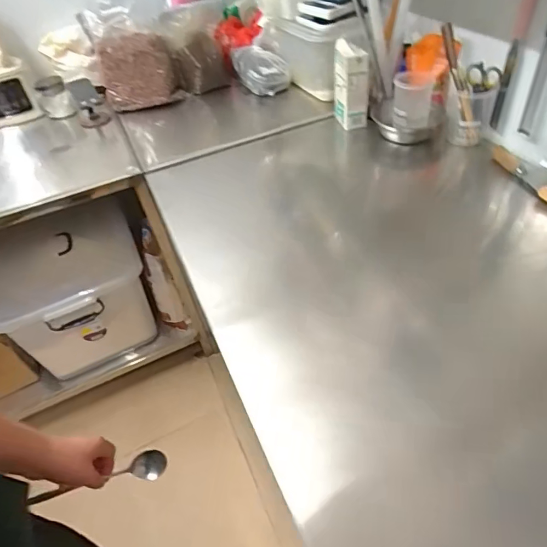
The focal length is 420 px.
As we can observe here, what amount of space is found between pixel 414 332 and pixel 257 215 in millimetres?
647

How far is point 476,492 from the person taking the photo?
3.680 ft

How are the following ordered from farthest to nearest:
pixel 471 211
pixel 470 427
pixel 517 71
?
pixel 470 427 > pixel 471 211 > pixel 517 71

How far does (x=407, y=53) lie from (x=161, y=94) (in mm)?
747

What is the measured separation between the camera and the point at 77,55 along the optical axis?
138.2cm

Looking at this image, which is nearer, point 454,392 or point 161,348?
point 454,392

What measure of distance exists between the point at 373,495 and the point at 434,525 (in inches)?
7.12

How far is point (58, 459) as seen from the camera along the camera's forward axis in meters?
0.566

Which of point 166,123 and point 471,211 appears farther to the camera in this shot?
point 166,123

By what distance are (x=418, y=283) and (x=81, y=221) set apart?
3.586ft

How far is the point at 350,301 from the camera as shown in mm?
1391

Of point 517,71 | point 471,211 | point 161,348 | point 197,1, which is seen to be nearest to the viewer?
point 517,71

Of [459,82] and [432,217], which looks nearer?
[459,82]

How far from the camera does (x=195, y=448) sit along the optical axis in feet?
4.639

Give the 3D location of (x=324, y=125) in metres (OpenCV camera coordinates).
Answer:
(0.147, -0.421, 1.168)

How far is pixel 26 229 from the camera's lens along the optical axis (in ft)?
4.770

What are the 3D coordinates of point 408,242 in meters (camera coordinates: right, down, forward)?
(0.391, -0.092, 1.192)

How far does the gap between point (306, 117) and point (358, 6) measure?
0.320 m

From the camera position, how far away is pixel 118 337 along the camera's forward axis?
58.05 inches

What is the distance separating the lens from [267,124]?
133.9 centimetres

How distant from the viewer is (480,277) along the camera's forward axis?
1077 mm

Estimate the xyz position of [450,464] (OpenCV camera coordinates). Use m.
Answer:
(0.499, 0.531, 1.189)

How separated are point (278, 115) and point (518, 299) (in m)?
0.865
